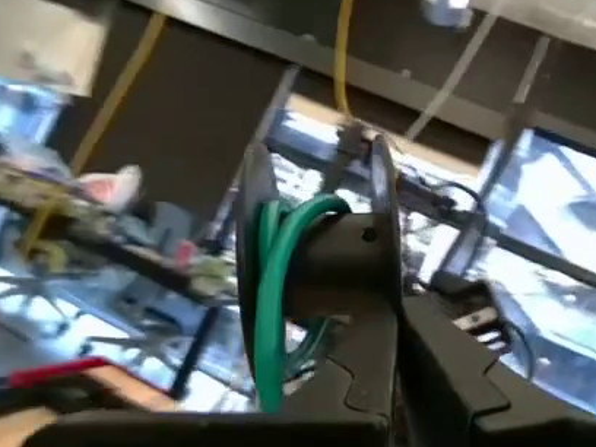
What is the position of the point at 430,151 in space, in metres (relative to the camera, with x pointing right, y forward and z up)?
(0.913, 3.199, 0.498)

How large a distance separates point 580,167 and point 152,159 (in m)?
3.011

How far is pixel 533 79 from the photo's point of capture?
3.134m

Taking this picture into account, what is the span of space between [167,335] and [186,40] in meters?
2.226

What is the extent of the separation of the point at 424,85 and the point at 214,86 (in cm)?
153.7

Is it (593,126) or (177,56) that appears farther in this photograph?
(177,56)

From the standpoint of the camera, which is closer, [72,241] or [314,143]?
[72,241]

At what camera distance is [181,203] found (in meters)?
3.473

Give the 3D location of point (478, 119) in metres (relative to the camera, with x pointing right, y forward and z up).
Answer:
(1.240, 3.157, 0.718)

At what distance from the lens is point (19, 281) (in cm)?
324.9

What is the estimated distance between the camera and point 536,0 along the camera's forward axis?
120.06 inches

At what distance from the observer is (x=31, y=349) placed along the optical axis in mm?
2739

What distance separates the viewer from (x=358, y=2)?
3.547 m

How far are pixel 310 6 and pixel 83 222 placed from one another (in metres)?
2.434

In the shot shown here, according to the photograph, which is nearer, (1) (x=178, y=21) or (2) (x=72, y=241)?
(2) (x=72, y=241)

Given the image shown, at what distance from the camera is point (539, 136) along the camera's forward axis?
10.217 ft

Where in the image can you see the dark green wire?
(275,289)

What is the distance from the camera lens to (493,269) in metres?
3.113
